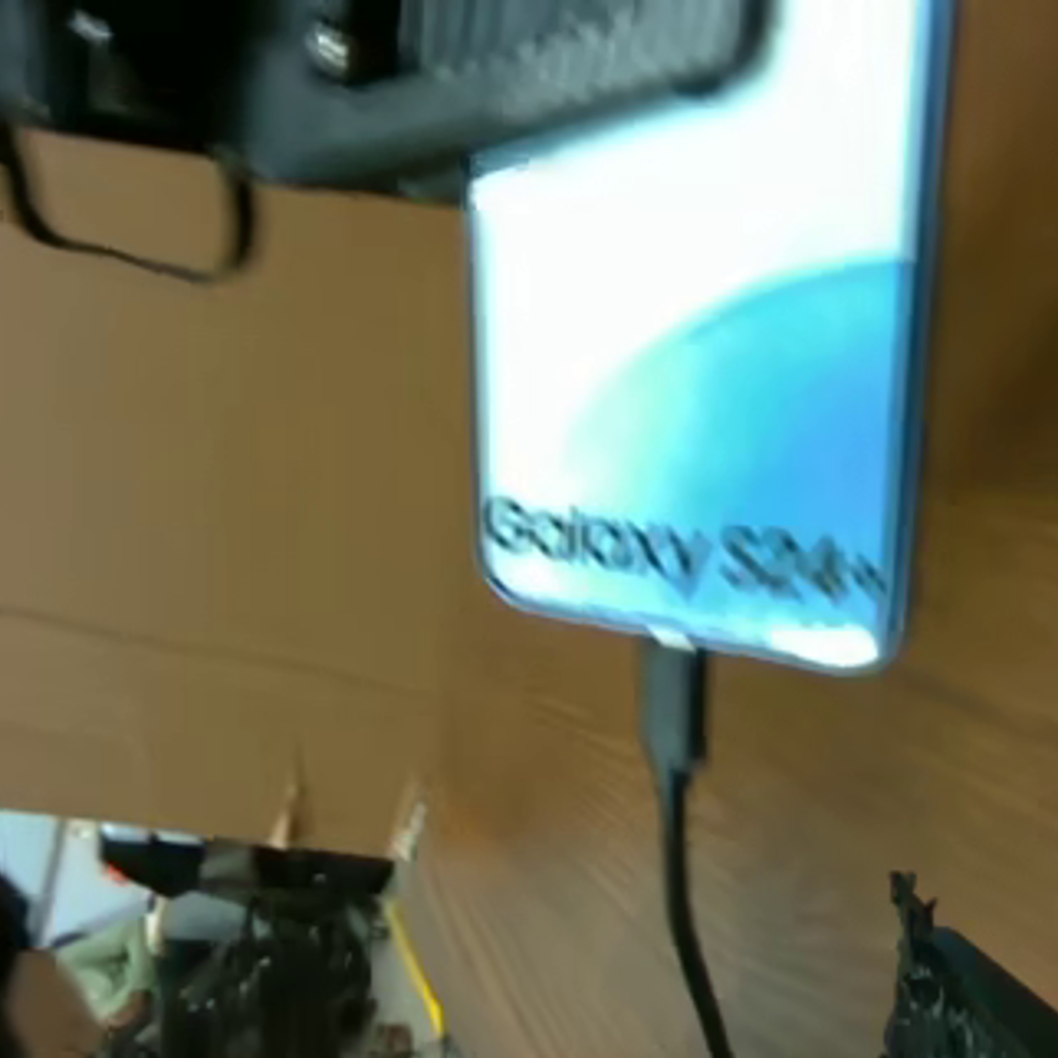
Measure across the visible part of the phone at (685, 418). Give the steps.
Actual size ≈ 7.9 cm
Endpoints: (668, 640), (711, 96)
Size in pixels = sqrt((711 - 668)^2 + (640 - 96)^2) = 546 px
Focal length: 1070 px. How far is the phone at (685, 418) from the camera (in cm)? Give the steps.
Distance from the camera = focal length * actual size / size in pixels = 1070 * 7.9 / 546 = 15.5 cm
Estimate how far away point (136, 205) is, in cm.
77.1
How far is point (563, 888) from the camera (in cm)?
64.3
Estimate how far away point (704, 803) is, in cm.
52.4
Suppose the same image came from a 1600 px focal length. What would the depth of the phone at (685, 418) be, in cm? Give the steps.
Distance from the camera = focal length * actual size / size in pixels = 1600 * 7.9 / 546 = 23.2 cm
